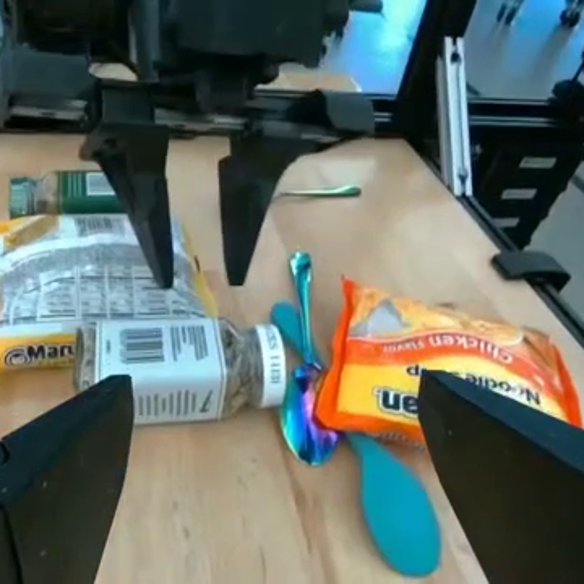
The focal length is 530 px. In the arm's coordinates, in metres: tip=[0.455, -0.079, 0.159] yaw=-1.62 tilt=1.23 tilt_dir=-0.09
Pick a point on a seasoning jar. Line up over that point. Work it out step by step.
Seasoning jar: pixel (206, 367)
Going straight down, the gripper lands: below the picture
Gap right in the picture: about -0.007 m
Gap up in the picture: about 0.106 m
Picture right, in the arm's axes = (cos(yaw), sin(yaw)) = (cos(-1.62), sin(-1.62)) = (-0.049, -0.999)
Picture up, in the arm's axes = (-sin(yaw), cos(yaw)) = (0.999, -0.049)
Move = gap right * picture right + gap up * picture up = -0.007 * (-0.049, -0.999) + 0.106 * (0.999, -0.049) = (0.106, 0.002) m
Target = tip + move = (0.455, -0.079) + (0.106, 0.002) = (0.561, -0.077) m
Length of the move = sqrt(0.106^2 + 0.002^2) = 0.106 m
Lined up before the move (within 0.02 m)? 0.106 >= 0.02, so no
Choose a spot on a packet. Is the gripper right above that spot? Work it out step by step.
Packet: pixel (68, 278)
Going straight down, the gripper lands: below the picture
Gap right in the picture: about -0.087 m
Gap up in the picture: about 0.160 m
Picture right, in the arm's axes = (cos(yaw), sin(yaw)) = (cos(-1.62), sin(-1.62)) = (-0.049, -0.999)
Picture up, in the arm's axes = (-sin(yaw), cos(yaw)) = (0.999, -0.049)
Move = gap right * picture right + gap up * picture up = -0.087 * (-0.049, -0.999) + 0.160 * (0.999, -0.049) = (0.164, 0.079) m
Target = tip + move = (0.455, -0.079) + (0.164, 0.079) = (0.619, 0.000) m
Length of the move = sqrt(0.164^2 + 0.079^2) = 0.182 m
Lined up (within 0.02 m)? 0.182 >= 0.02, so no
